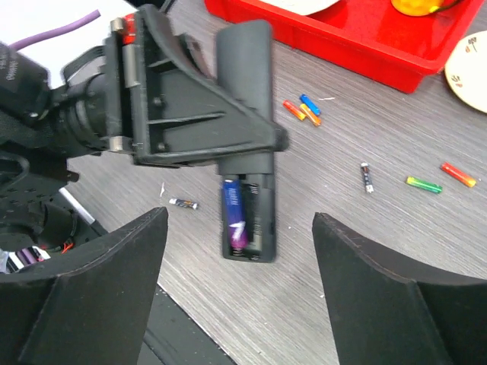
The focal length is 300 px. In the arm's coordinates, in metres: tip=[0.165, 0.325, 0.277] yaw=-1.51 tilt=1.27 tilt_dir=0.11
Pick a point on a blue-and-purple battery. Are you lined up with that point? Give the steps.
Blue-and-purple battery: pixel (236, 220)
Where the gripper would land if it went straight down: (250, 234)
Gap right in the picture: about -0.009 m
Gap up in the picture: about 0.008 m
Picture right, in the arm's axes = (cos(yaw), sin(yaw)) = (cos(-1.51), sin(-1.51)) = (0.061, -0.998)
Picture up, in the arm's axes = (-sin(yaw), cos(yaw)) = (0.998, 0.061)
Move = gap right * picture right + gap up * picture up = -0.009 * (0.061, -0.998) + 0.008 * (0.998, 0.061) = (0.007, 0.009) m
New position = tip + move = (0.165, 0.325) + (0.007, 0.009) = (0.172, 0.334) m
Length of the move = sqrt(0.007^2 + 0.009^2) = 0.011 m
Lined up (within 0.02 m)? 0.011 < 0.02, so yes
